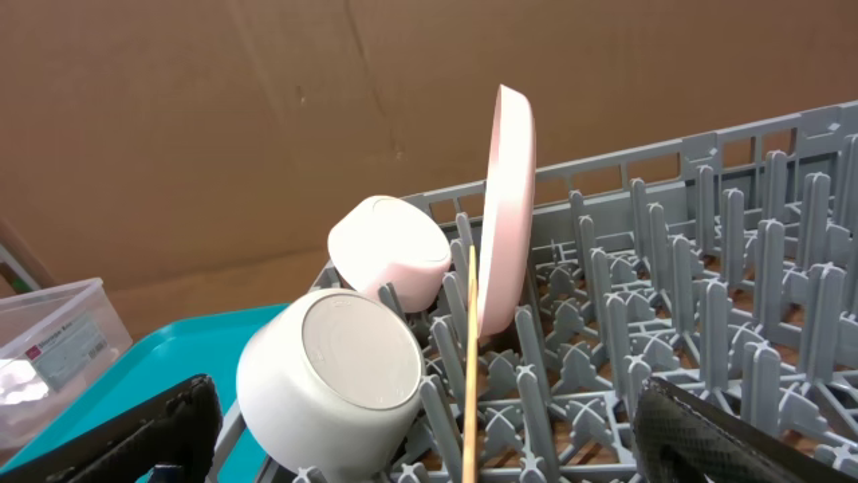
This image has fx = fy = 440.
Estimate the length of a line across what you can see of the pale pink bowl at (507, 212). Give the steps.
True span ≈ 15.4 cm
Opposite edges: (497, 332), (518, 93)
Apparent span = √((518 − 497)² + (332 − 93)²) = 240 px
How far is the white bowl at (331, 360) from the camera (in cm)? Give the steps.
True span ≈ 10.6 cm
Opposite edges: (253, 335), (406, 431)
Apparent span = √((406 − 253)² + (431 − 335)²) = 181 px
Depth = focal length × true span ÷ apparent span = 440 × 10.6 ÷ 181 = 25.8 cm
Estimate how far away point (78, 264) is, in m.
0.82
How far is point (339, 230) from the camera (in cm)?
39.4
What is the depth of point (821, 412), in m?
0.24
